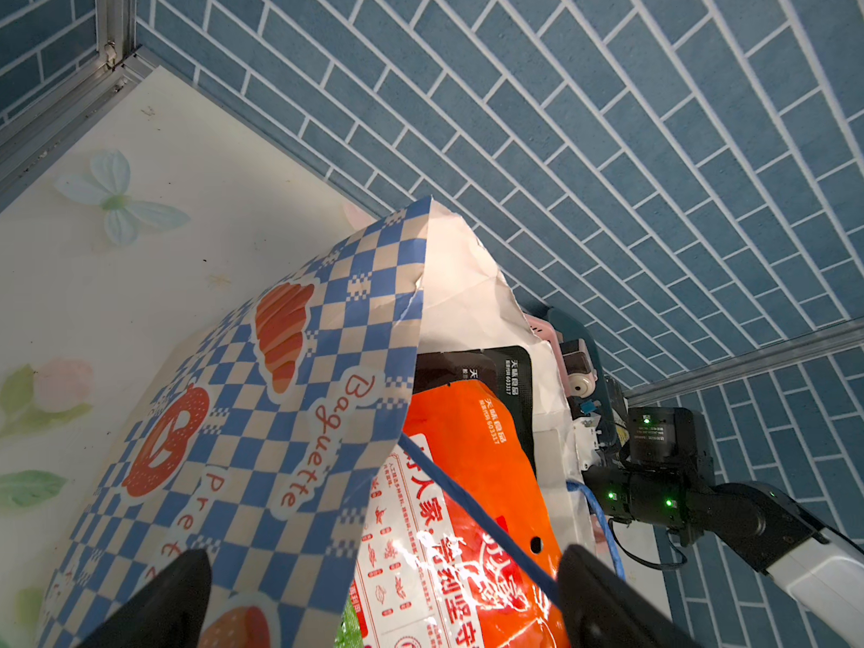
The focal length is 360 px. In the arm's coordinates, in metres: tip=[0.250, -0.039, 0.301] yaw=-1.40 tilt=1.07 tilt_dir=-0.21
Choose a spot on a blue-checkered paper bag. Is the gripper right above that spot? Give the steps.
Blue-checkered paper bag: at (298, 345)
Going straight down, the gripper lands at: (187, 550)
Gap right in the image ≈ -0.005 m, after correcting for the viewing angle (in raw pixels, the point is right of the landing spot)
Gap up in the image ≈ 0.085 m
Image right, in the arm's axes = (cos(yaw), sin(yaw)) = (cos(-1.40), sin(-1.40)) = (0.170, -0.985)
Image up, in the arm's axes = (-sin(yaw), cos(yaw)) = (0.985, 0.170)
Move = gap right × image right + gap up × image up = -0.005 × (0.170, -0.985) + 0.085 × (0.985, 0.170) = (0.083, 0.019) m
Goal = tip + move = (0.250, -0.039) + (0.083, 0.019) = (0.333, -0.020) m
Distance to move = √(0.083² + 0.019²) = 0.085 m
Lined up (within 0.02 m)? 0.085 ≥ 0.02, so no
